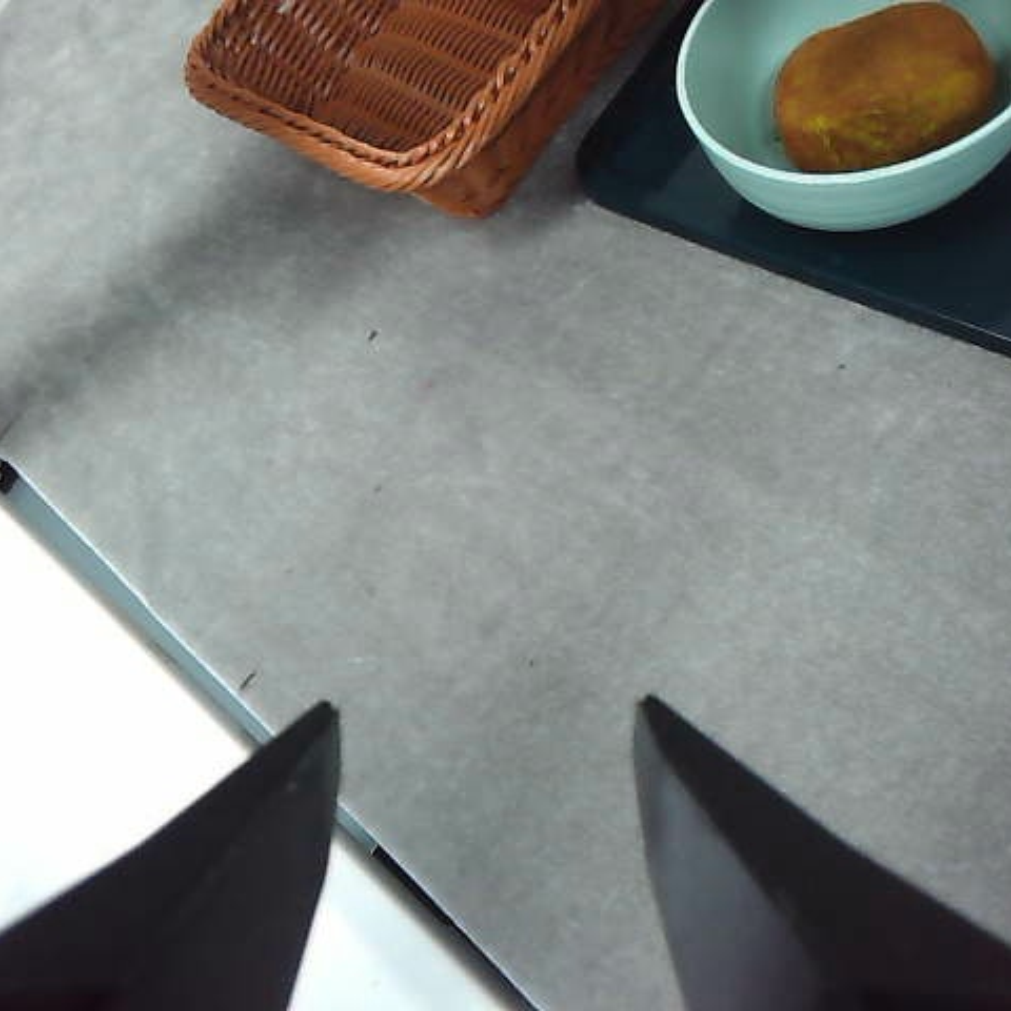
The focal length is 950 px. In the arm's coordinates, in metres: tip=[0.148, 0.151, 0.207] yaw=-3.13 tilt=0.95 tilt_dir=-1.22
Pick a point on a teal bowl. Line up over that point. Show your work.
Teal bowl: pixel (740, 41)
Spot straight below the gripper: (755, 899)
Gap right in the image ≈ 0.041 m
Gap up in the image ≈ 0.285 m
Image right, in the arm's axes = (cos(yaw), sin(yaw)) = (cos(-3.13), sin(-3.13)) = (-1.000, -0.012)
Image up, in the arm's axes = (-sin(yaw), cos(yaw)) = (0.012, -1.000)
Move = gap right × image right + gap up × image up = 0.041 × (-1.000, -0.012) + 0.285 × (0.012, -1.000) = (-0.038, -0.285) m
Goal = tip + move = (0.148, 0.151) + (-0.038, -0.285) = (0.110, -0.134) m
Length of the move = √((-0.038)² + (-0.285)²) = 0.288 m
Lined up to begin with (within 0.02 m)? 0.288 ≥ 0.02, so no
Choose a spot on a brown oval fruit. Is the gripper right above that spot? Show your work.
Brown oval fruit: pixel (879, 89)
Spot straight below the gripper: (755, 899)
Gap right in the image ≈ 0.081 m
Gap up in the image ≈ 0.238 m
Image right, in the arm's axes = (cos(yaw), sin(yaw)) = (cos(-3.13), sin(-3.13)) = (-1.000, -0.012)
Image up, in the arm's axes = (-sin(yaw), cos(yaw)) = (0.012, -1.000)
Move = gap right × image right + gap up × image up = 0.081 × (-1.000, -0.012) + 0.238 × (0.012, -1.000) = (-0.078, -0.239) m
Goal = tip + move = (0.148, 0.151) + (-0.078, -0.239) = (0.070, -0.088) m
Length of the move = √((-0.078)² + (-0.239)²) = 0.251 m
Lined up (within 0.02 m)? 0.251 ≥ 0.02, so no
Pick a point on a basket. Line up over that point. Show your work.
Basket: pixel (430, 100)
Spot straight below the gripper: (755, 899)
Gap right in the image ≈ -0.102 m
Gap up in the image ≈ 0.357 m
Image right, in the arm's axes = (cos(yaw), sin(yaw)) = (cos(-3.13), sin(-3.13)) = (-1.000, -0.012)
Image up, in the arm's axes = (-sin(yaw), cos(yaw)) = (0.012, -1.000)
Move = gap right × image right + gap up × image up = -0.102 × (-1.000, -0.012) + 0.357 × (0.012, -1.000) = (0.106, -0.356) m
Goal = tip + move = (0.148, 0.151) + (0.106, -0.356) = (0.254, -0.205) m
Length of the move = √(0.106² + (-0.356)²) = 0.371 m
Lined up to begin with (within 0.02 m)? 0.371 ≥ 0.02, so no
